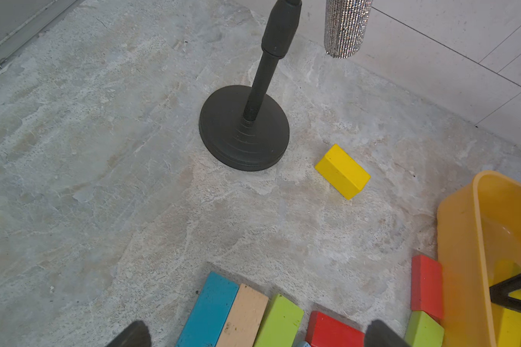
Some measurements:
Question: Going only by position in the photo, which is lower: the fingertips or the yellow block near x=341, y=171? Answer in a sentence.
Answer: In the photo, the fingertips appear lower than the yellow block near x=341, y=171.

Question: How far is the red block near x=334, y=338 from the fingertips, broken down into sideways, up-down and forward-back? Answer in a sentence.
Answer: For the tool tip to get to the red block near x=334, y=338, move it 6.8 centimeters to the right, 13.4 centimeters down and 8.4 centimeters forward.

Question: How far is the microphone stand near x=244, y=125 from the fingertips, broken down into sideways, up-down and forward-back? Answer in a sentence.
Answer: For the tool tip to get to the microphone stand near x=244, y=125, move it 1.6 centimeters to the left, 1.0 centimeters up and 22.6 centimeters forward.

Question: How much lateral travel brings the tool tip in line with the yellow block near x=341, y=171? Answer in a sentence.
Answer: The lateral move that lines the hand up with the yellow block near x=341, y=171 is 9.6 centimeters to the right.

